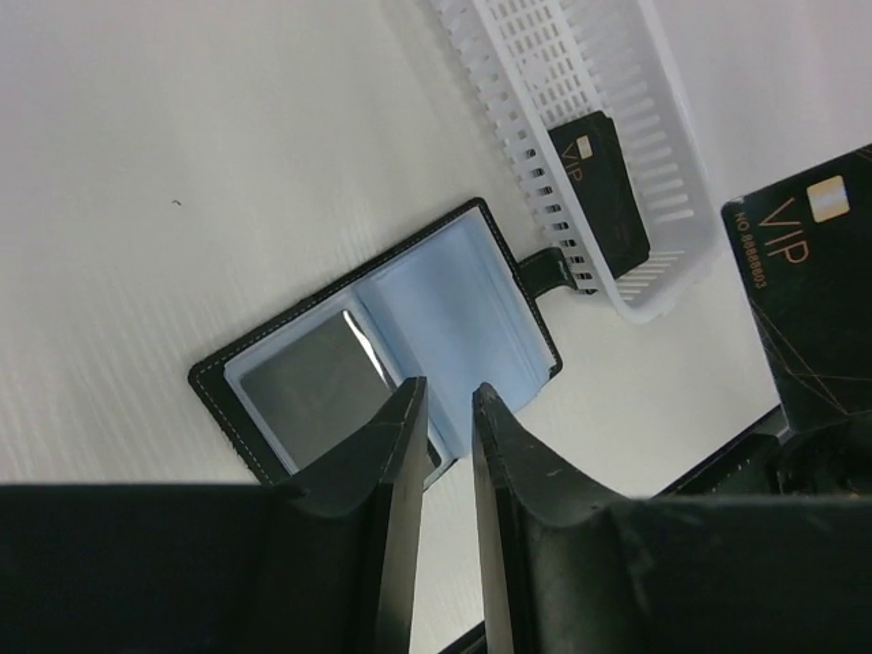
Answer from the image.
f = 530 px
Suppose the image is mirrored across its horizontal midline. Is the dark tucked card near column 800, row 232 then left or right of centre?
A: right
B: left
A
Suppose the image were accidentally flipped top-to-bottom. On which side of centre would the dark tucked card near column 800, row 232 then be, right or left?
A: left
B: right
B
